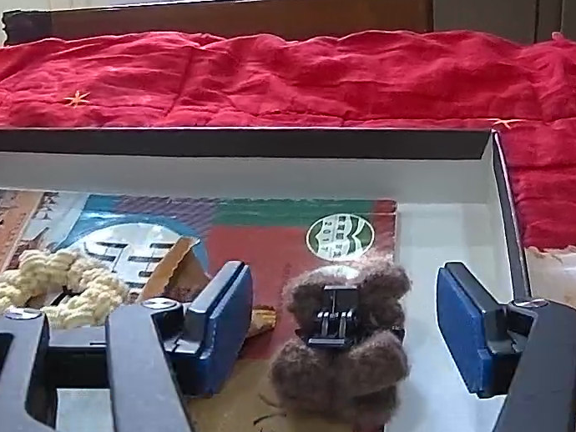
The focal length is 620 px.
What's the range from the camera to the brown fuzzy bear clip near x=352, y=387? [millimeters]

About 179mm.

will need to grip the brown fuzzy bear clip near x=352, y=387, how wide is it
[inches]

Maybe 1.5in.

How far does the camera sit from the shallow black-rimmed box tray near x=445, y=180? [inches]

I'd say 11.3in.

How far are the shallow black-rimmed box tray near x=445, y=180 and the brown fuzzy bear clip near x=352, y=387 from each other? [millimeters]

About 129mm.

